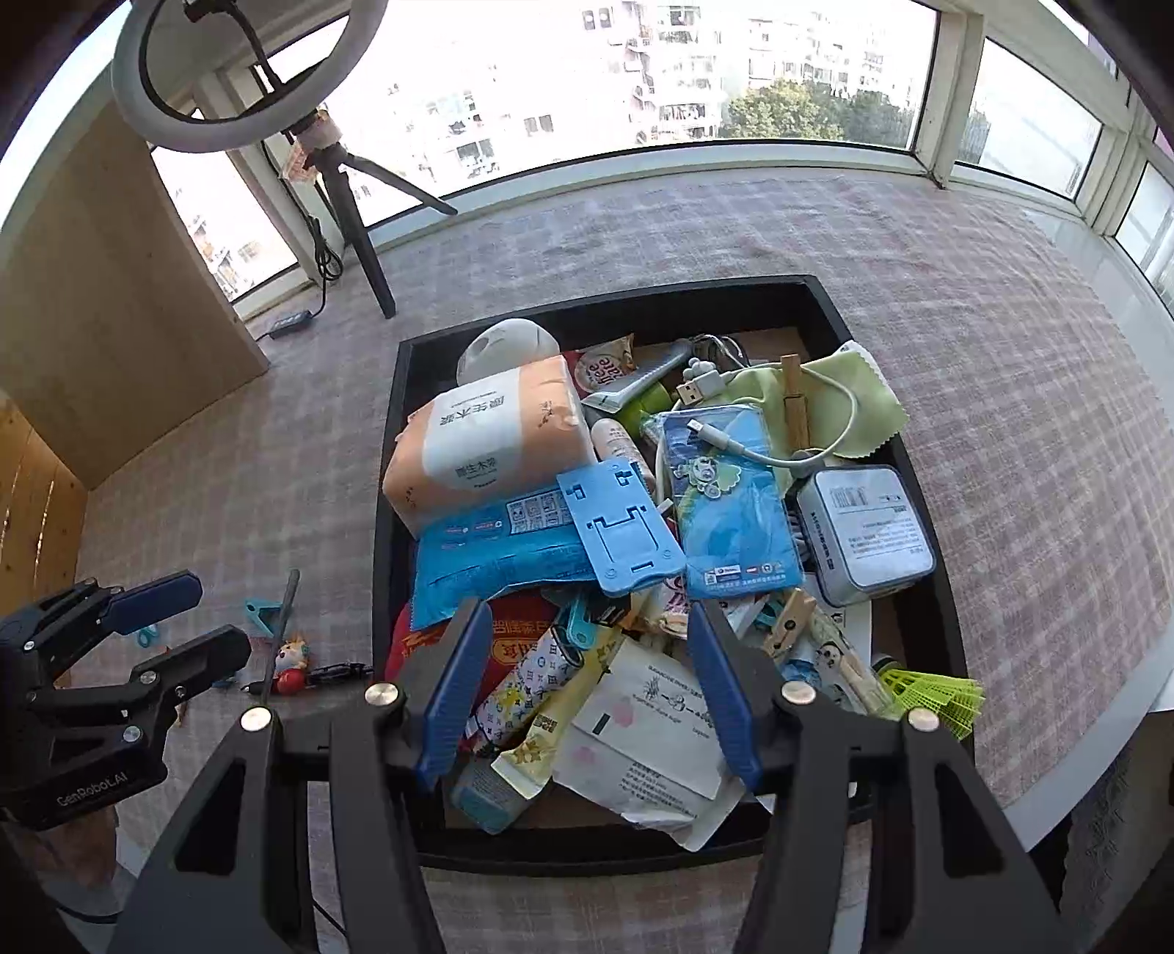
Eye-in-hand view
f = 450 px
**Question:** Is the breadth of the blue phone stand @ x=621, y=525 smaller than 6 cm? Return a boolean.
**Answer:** True

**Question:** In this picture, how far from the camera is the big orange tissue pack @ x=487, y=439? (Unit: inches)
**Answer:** Roughly 8 in.

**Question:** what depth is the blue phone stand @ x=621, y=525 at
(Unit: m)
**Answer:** 0.19 m.

